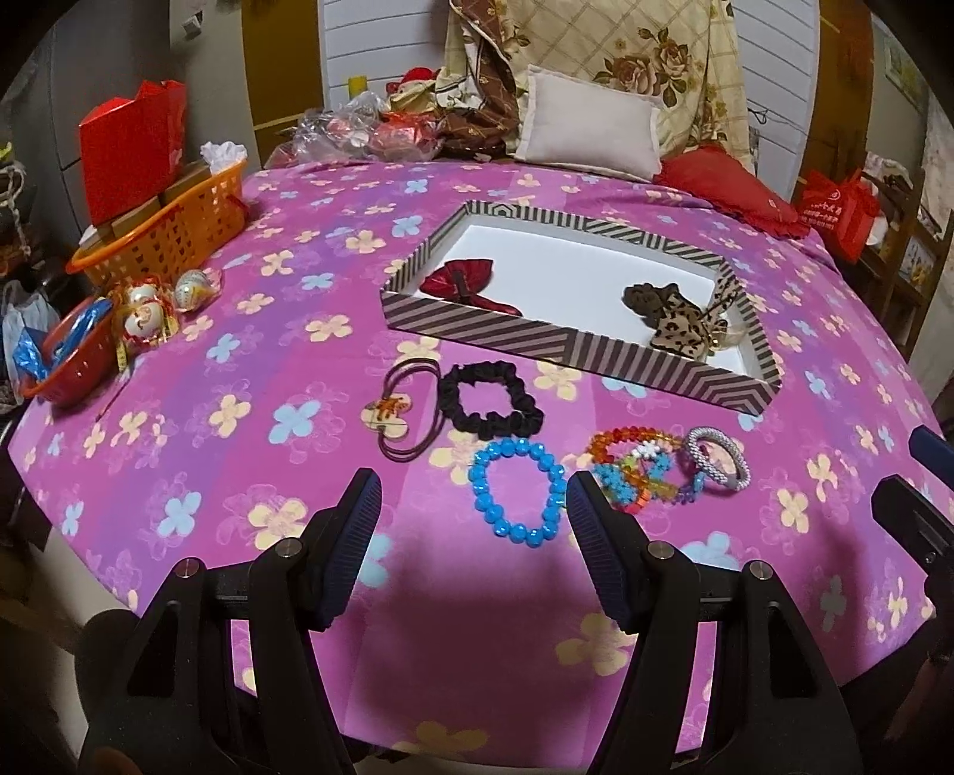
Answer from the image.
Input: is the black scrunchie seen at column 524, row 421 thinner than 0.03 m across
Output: Nope.
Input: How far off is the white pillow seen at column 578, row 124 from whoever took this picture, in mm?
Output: Approximately 778 mm.
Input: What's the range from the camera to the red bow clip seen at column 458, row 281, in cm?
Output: Approximately 31.1 cm.
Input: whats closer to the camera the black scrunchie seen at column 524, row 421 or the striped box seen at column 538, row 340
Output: The black scrunchie.
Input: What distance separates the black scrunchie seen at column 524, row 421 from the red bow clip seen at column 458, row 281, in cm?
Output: Approximately 15.0 cm.
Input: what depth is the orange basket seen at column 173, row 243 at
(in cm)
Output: Approximately 34.4 cm.
